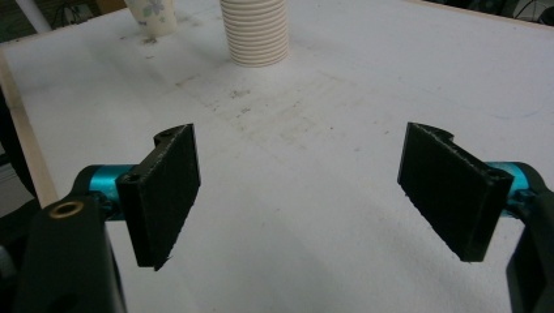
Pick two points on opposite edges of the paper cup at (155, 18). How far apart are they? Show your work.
Physical size ≈ 5.4 cm
Opposite edges: (135, 18), (175, 18)
Apparent size = 175 − 135 = 40 px
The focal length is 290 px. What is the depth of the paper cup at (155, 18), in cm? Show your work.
Distance from the camera = focal length × physical size / apparent size = 290 × 5.4 / 40 = 39.1 cm
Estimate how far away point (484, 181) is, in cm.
7.0
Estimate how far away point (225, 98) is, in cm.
28.7
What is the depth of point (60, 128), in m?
0.275
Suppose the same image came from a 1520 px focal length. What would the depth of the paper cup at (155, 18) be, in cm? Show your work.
Distance from the camera = focal length × physical size / apparent size = 1520 × 5.4 / 40 = 205.2 cm
